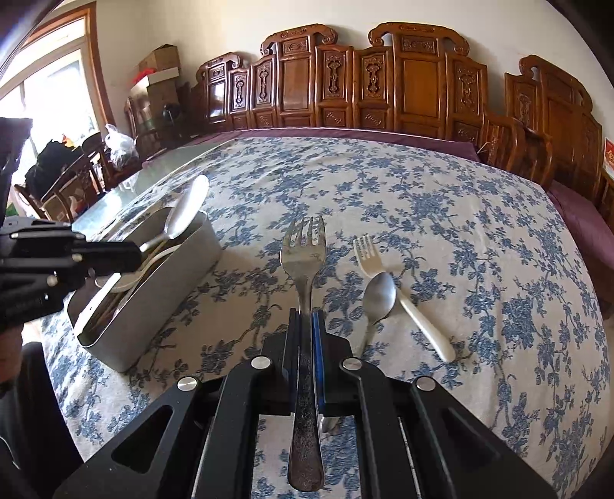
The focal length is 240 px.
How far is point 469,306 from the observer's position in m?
0.186

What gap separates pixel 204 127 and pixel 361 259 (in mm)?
1950

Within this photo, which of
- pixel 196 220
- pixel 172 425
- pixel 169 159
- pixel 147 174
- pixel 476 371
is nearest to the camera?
pixel 172 425

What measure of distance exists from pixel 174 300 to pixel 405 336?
0.228 m

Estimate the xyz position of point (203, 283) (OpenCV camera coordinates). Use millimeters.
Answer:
(-116, 28, 250)

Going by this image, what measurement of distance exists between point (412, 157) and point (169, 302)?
52.4 cm

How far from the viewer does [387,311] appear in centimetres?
19.5

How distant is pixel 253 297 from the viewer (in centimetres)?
23.0

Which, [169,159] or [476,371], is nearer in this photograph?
[476,371]

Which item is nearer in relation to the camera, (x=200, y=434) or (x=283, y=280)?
(x=200, y=434)

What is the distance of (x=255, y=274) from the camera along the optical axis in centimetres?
25.2

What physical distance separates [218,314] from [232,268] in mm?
62

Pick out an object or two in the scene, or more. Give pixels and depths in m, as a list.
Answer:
- small steel spoon (377, 296): 0.203 m
- steel fork (303, 254): 0.137 m
- blue floral cloth (423, 199): 0.324 m
- utensil box (152, 292): 0.193 m
- white plastic fork (400, 292): 0.201 m

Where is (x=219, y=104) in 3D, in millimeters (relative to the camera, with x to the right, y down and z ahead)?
(-654, -1176, 1434)

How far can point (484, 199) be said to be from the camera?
1.030ft

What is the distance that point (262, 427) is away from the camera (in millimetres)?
138

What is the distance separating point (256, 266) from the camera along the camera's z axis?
0.854 ft

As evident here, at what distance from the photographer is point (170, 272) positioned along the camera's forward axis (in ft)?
0.689
